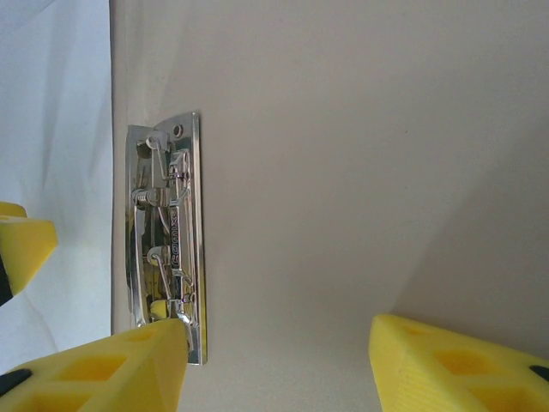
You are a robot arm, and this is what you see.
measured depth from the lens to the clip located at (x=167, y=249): 5 inches
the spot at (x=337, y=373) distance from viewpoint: 4 inches
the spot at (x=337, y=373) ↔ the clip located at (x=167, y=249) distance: 3 inches
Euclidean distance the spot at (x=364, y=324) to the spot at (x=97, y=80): 7 inches
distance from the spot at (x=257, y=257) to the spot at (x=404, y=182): 2 inches
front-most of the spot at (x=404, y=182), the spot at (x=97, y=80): the spot at (x=404, y=182)
